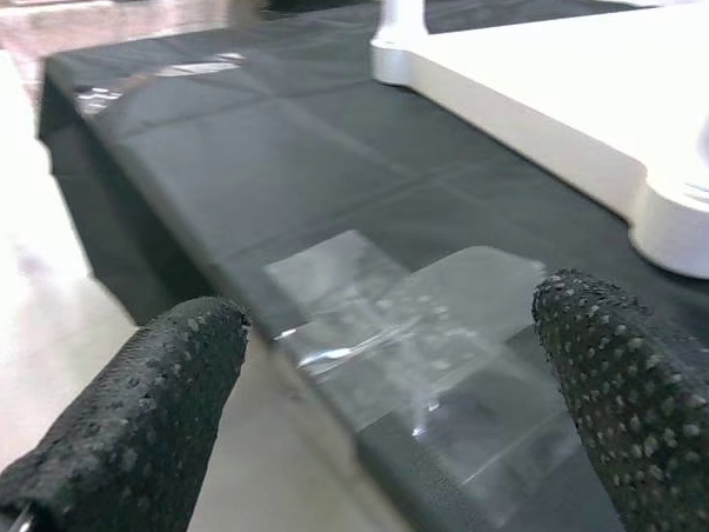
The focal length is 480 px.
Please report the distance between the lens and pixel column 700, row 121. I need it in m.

0.209 m

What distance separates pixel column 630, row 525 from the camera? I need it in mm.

69 mm

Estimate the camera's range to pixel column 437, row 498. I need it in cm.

12.8 cm

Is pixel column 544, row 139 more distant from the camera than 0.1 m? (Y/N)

Y

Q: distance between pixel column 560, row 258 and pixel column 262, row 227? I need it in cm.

13.9 cm

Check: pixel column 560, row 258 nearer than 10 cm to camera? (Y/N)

N

